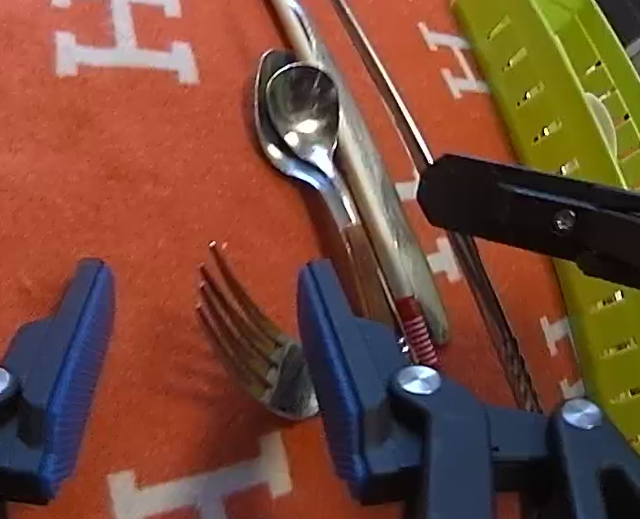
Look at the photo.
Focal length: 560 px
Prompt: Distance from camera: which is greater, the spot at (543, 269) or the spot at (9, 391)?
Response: the spot at (543, 269)

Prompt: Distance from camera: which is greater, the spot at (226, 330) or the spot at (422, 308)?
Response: the spot at (422, 308)

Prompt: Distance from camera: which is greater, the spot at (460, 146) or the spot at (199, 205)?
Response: the spot at (460, 146)

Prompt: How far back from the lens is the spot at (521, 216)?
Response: 124 mm

